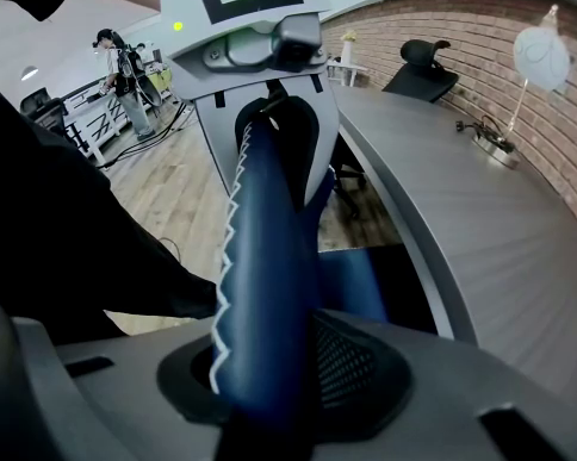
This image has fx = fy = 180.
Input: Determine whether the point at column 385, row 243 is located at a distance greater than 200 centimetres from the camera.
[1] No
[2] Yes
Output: [1]
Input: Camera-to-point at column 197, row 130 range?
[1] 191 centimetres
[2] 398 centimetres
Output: [1]
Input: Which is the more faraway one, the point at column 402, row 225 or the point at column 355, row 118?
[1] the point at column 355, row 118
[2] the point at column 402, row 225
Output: [1]
